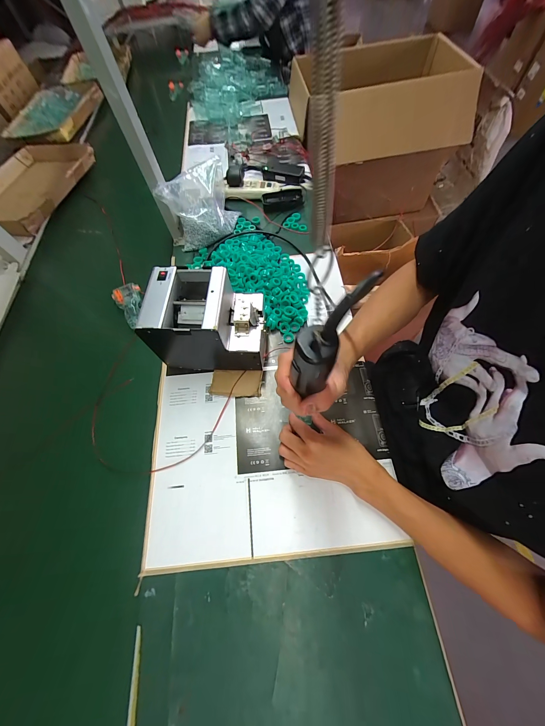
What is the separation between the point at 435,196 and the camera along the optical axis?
1.241 metres

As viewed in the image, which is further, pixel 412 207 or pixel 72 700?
pixel 412 207

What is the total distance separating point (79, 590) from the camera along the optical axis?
630mm

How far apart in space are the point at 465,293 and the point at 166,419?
0.490 meters

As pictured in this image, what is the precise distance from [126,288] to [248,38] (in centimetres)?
120.5

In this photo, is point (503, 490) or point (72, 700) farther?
point (72, 700)

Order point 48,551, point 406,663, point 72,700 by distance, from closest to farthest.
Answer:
point 406,663, point 72,700, point 48,551

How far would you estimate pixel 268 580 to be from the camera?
0.364m

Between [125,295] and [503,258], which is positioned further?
[125,295]

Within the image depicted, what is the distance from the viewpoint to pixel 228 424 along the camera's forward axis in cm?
46.1

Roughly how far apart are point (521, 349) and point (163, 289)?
453 millimetres

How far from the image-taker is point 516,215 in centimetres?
25.2

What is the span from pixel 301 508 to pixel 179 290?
0.408 metres

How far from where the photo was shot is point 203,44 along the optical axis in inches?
46.68

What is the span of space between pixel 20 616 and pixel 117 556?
19.8 centimetres

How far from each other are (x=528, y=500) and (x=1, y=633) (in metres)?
0.925

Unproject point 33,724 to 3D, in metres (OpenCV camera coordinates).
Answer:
(-0.402, 0.610, 0.440)

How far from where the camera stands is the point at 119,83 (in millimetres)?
422

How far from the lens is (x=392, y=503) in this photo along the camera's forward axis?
35.0 cm

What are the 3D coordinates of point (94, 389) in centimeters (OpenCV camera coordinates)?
(-59.6, 8.7, 87.2)

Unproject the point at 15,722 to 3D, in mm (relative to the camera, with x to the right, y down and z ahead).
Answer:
(-428, 600, 435)

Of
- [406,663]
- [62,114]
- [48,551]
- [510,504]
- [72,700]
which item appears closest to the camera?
[510,504]

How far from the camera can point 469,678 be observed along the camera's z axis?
81.6 cm
